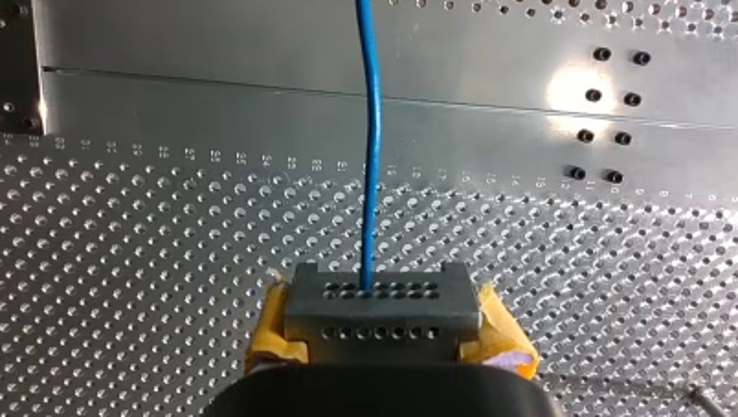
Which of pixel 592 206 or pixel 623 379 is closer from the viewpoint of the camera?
pixel 592 206

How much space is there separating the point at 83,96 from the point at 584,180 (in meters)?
0.395

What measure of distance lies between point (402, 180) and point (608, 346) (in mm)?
237

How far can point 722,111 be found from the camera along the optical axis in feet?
1.405

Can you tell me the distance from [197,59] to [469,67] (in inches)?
8.01

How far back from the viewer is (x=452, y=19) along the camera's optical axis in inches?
16.16

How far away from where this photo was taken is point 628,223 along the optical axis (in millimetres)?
453

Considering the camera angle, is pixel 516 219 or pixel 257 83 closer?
pixel 257 83

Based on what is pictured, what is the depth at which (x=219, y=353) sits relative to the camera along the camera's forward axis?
486mm

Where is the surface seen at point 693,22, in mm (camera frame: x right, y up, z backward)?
(238, 136, -411)

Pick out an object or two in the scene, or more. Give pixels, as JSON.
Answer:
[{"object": "cable", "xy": [369, 175]}]

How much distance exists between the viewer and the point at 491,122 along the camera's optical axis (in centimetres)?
43.1

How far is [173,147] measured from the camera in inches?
17.19

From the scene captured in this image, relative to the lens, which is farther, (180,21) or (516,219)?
(516,219)

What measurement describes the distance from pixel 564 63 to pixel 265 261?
0.284 m

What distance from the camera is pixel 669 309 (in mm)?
475

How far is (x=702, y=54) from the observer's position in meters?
0.417

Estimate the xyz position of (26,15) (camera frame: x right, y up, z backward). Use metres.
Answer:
(-0.248, 0.139, -0.406)
